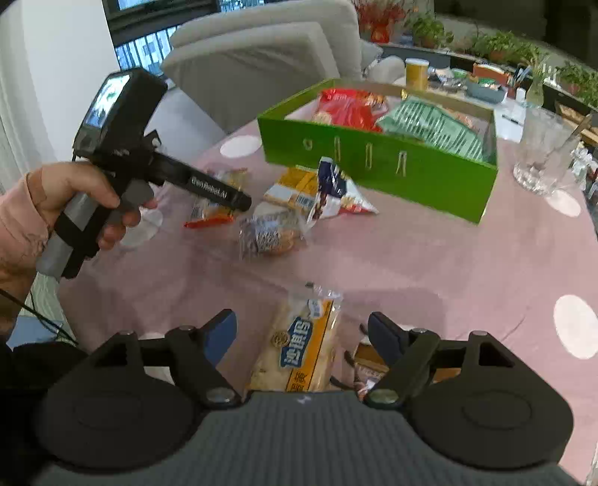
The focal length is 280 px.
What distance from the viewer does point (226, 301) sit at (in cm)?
22.2

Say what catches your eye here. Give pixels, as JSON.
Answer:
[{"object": "clear glass", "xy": [542, 150]}]

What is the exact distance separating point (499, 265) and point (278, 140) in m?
0.280

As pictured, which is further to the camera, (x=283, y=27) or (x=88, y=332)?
(x=283, y=27)

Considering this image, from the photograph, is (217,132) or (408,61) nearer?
(408,61)

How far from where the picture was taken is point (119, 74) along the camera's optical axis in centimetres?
15.2

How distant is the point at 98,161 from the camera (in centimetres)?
16.2

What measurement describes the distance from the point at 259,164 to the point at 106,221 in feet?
0.720

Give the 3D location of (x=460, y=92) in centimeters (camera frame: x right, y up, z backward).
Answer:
(60.7, 60.0, -80.9)

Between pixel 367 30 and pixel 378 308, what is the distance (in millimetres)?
2559

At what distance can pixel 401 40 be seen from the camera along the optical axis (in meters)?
1.754

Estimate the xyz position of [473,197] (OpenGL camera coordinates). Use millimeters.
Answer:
(165, 50, -227)

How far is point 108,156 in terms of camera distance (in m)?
0.156

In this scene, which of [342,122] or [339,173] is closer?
[339,173]

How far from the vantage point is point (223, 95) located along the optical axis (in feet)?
2.455

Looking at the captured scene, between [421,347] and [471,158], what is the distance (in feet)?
0.723

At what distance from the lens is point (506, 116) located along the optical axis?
66.4cm

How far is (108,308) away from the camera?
0.753ft
